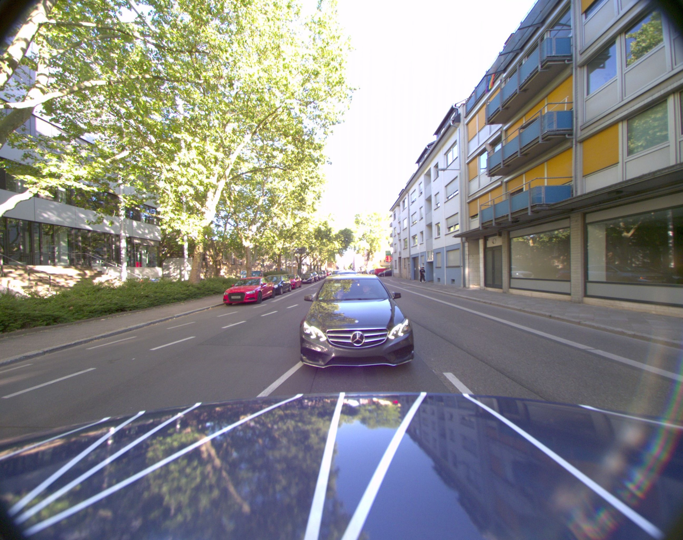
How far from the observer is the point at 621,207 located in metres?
7.55

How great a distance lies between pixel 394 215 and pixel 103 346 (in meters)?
41.7

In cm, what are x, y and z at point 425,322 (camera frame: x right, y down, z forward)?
(258, 157, 751)

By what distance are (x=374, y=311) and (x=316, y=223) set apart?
3550 cm

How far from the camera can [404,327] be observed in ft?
12.7

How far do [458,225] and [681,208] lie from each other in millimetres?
15092

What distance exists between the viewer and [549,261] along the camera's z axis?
12.8 metres

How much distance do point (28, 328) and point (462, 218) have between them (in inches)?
825

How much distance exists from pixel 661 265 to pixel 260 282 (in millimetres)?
21538

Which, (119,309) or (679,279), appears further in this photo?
(679,279)

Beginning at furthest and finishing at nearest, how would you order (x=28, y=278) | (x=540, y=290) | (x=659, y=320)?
(x=28, y=278) → (x=540, y=290) → (x=659, y=320)

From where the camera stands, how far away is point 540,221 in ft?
34.9

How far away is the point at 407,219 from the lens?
33.8 m

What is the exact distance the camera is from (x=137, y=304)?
10.3 metres

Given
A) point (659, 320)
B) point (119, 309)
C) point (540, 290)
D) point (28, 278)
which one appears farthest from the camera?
point (28, 278)

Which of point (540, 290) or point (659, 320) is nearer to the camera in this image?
point (659, 320)

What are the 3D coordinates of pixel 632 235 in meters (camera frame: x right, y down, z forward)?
(15.32, -1.97, 12.68)

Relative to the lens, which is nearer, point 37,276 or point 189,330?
point 189,330

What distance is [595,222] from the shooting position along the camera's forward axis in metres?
8.37

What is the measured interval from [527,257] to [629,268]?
537cm

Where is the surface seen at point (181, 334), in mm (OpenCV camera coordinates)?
(-4802, 1819, 7118)

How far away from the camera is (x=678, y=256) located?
1457 centimetres

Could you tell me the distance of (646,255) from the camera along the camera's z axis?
12.7m
